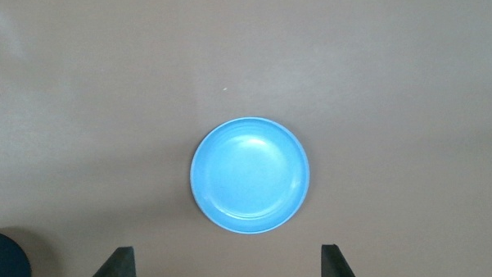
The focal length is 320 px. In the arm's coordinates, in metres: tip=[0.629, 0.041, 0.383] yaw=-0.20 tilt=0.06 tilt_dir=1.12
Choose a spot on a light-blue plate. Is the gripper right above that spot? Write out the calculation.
Light-blue plate: pixel (250, 167)
Where the gripper would land: (237, 158)
Offset right in the picture ~ 0.022 m
Offset up in the picture ~ -0.016 m
Picture right, in the arm's axes = (cos(yaw), sin(yaw)) = (cos(-0.20), sin(-0.20)) = (0.980, -0.199)
Picture up, in the arm's axes = (-sin(yaw), cos(yaw)) = (0.199, 0.980)
Move = offset right * picture right + offset up * picture up = 0.022 * (0.980, -0.199) + (-0.016) * (0.199, 0.980) = (0.018, -0.020) m
Goal = tip + move = (0.629, 0.041) + (0.018, -0.020) = (0.647, 0.021) m
Distance to move = sqrt(0.018**2 + (-0.020)**2) = 0.027 m
Lined up (within 0.02 m)? 0.027 >= 0.02, so no
